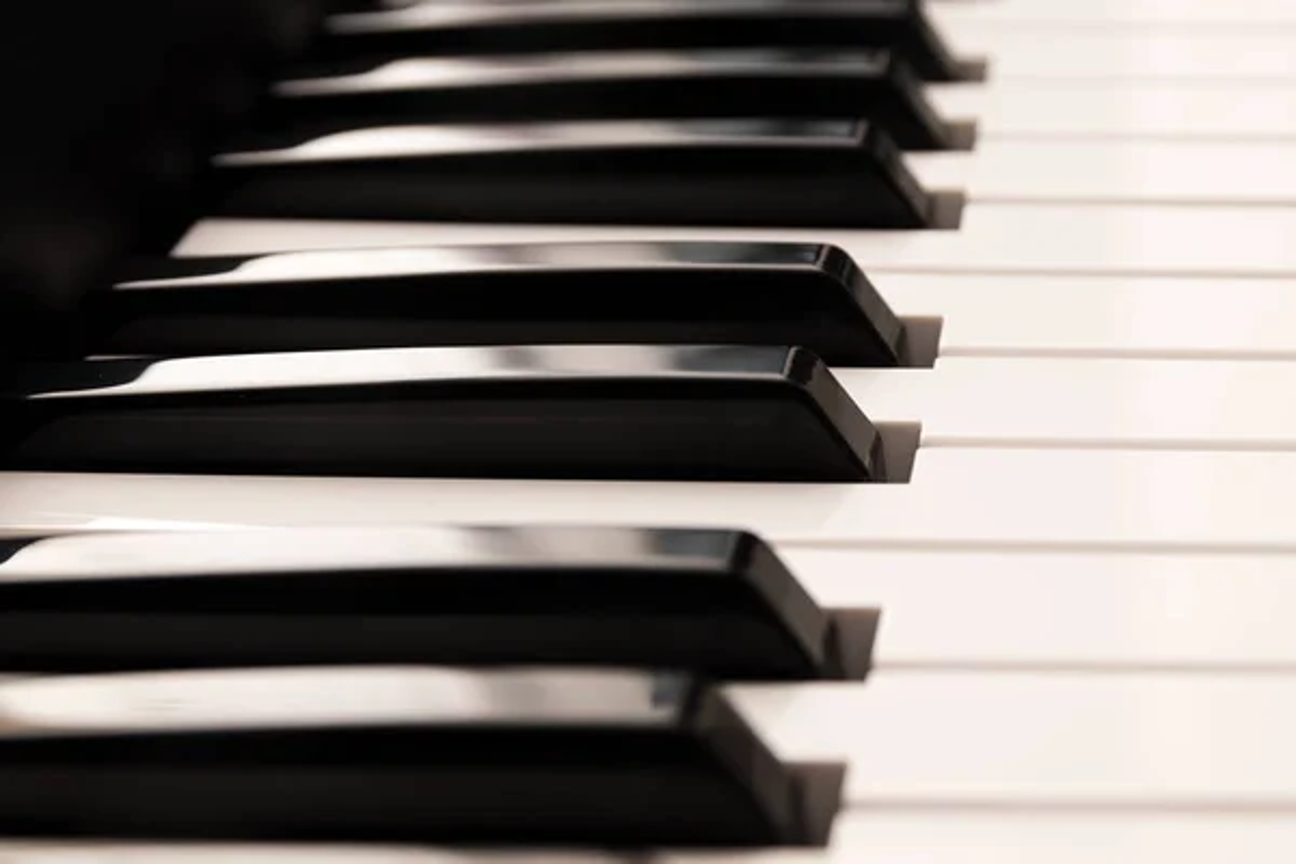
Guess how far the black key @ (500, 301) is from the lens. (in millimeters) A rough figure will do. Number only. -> 353
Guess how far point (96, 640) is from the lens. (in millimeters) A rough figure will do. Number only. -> 309
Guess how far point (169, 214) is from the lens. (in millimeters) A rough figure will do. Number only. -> 388
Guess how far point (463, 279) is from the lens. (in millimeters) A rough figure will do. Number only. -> 353
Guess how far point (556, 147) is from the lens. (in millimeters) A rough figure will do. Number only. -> 388
